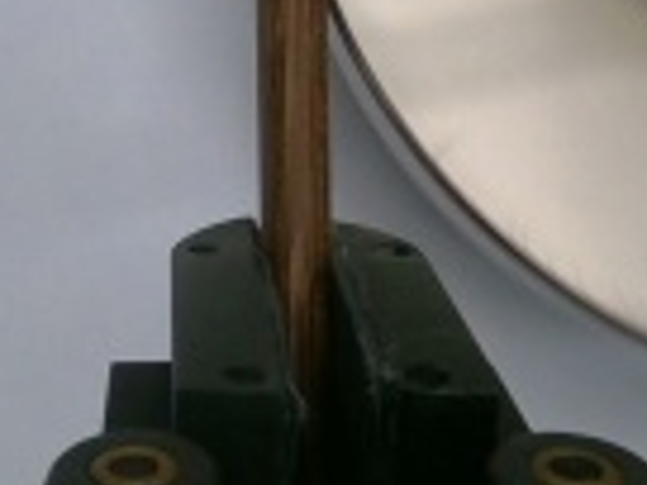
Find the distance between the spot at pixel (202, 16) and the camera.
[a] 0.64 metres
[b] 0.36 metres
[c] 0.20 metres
c
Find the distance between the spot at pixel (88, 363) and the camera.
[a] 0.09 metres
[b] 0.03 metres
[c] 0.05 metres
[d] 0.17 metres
d
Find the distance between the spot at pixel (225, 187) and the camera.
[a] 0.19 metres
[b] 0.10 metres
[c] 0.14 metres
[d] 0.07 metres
a
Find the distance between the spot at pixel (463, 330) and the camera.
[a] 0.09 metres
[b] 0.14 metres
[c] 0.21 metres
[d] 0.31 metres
a
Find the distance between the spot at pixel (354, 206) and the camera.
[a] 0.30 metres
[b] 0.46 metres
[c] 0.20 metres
c
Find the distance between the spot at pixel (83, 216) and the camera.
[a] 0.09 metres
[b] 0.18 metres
b
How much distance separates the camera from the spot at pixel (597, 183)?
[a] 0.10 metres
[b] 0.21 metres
b
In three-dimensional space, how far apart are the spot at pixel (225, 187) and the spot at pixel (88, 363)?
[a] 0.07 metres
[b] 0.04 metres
b
